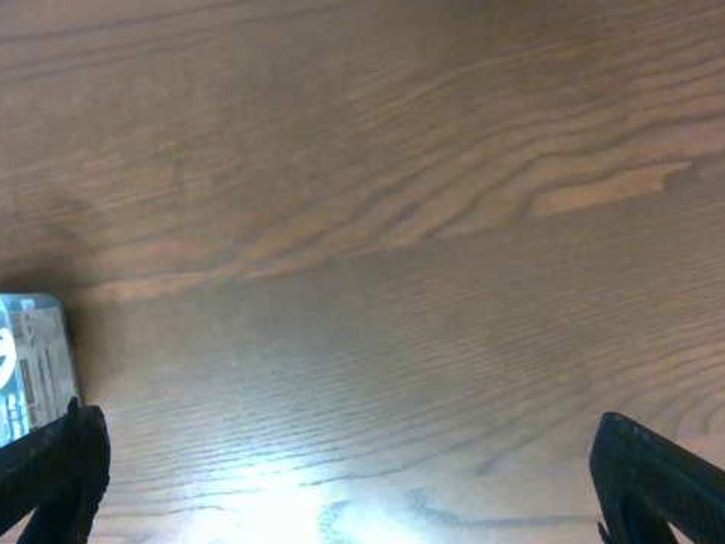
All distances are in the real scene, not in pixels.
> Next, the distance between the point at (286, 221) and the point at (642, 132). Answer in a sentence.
I get 271 millimetres.
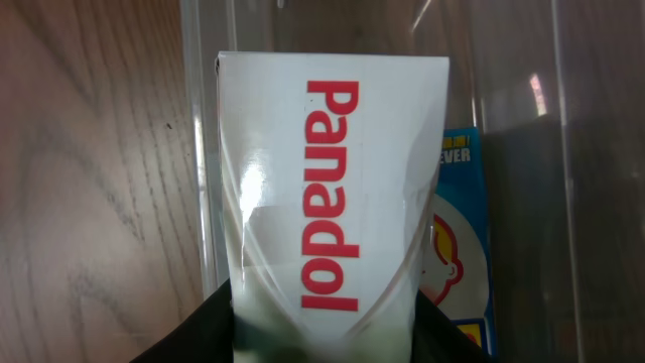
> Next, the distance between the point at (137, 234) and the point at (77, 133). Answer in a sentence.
I get 72 millimetres.
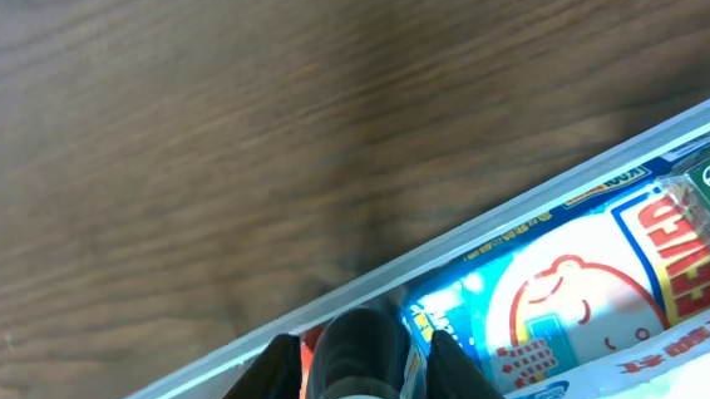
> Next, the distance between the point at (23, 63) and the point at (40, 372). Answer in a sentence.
I get 203 millimetres.
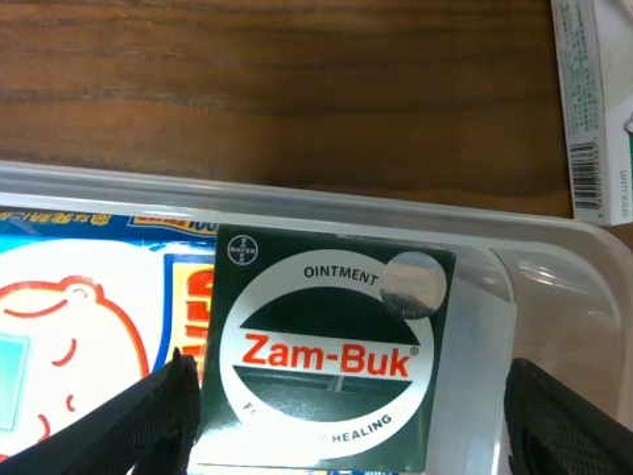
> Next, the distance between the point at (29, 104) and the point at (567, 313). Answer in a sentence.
I get 222 millimetres.
